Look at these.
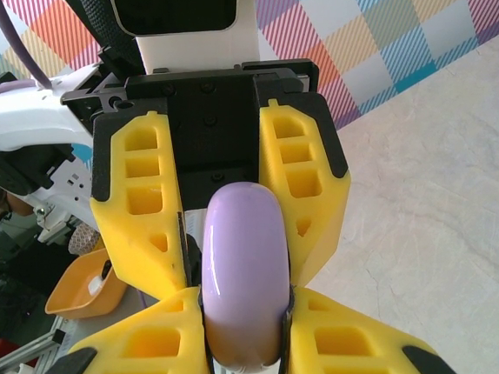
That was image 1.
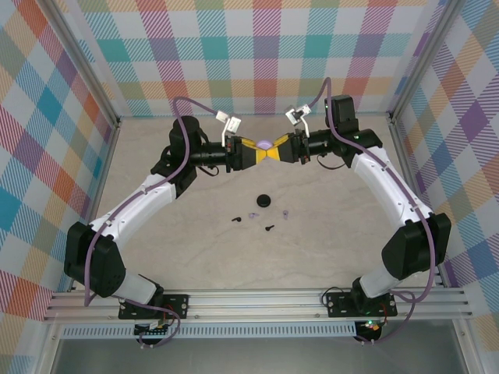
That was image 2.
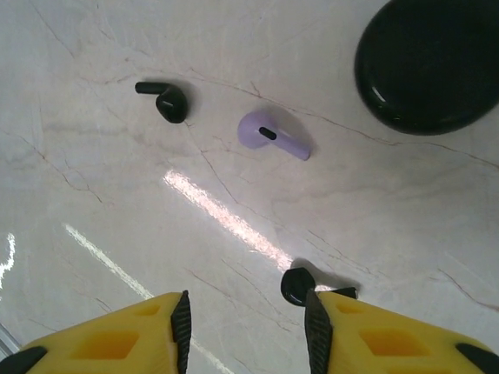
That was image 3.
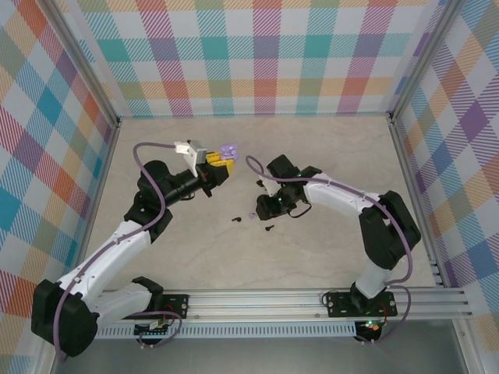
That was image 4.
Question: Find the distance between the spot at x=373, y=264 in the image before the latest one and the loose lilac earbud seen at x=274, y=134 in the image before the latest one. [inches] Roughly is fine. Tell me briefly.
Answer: My estimate is 3 in.

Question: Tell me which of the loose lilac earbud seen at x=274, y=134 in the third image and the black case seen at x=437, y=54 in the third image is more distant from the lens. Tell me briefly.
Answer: The loose lilac earbud.

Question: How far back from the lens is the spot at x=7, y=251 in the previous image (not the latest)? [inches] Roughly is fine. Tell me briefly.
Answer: Around 10 in.

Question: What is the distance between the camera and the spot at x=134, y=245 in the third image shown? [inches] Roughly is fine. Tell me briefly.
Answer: Maybe 8 in.

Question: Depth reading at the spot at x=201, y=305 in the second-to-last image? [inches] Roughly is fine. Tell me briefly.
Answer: About 7 in.

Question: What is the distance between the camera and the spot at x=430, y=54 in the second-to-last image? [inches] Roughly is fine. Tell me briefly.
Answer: It's 4 in away.

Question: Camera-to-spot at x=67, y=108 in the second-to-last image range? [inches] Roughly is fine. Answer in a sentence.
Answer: The camera is 8 in from the spot at x=67, y=108 in the second-to-last image.

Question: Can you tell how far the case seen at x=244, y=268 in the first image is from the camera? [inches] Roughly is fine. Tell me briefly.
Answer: Its depth is about 3 in.

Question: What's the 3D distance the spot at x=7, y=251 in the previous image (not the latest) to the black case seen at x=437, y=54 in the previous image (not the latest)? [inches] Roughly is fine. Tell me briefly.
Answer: 11 in or so.

